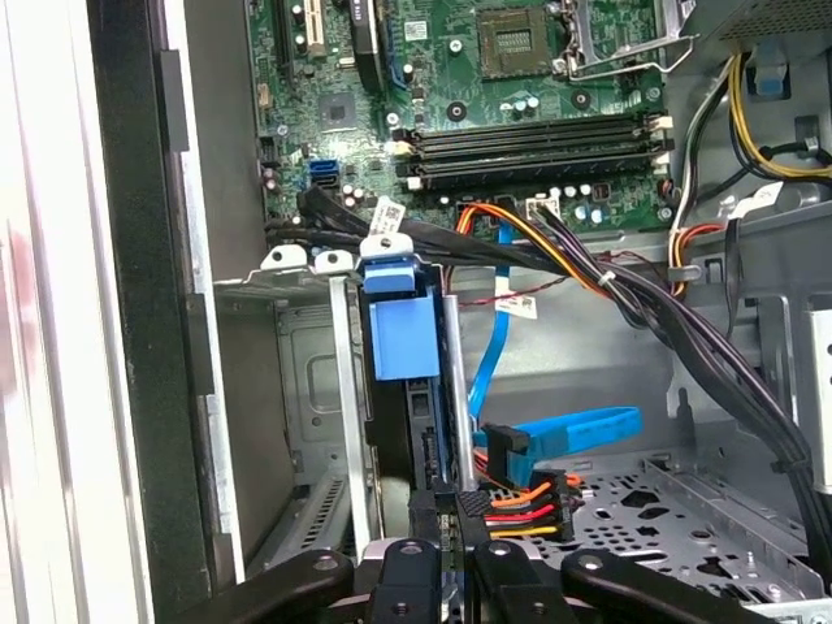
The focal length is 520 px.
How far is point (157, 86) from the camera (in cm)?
15.5
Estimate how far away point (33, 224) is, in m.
0.331
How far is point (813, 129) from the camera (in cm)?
31.5
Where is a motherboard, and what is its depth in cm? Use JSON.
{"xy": [432, 104], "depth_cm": 30.8}
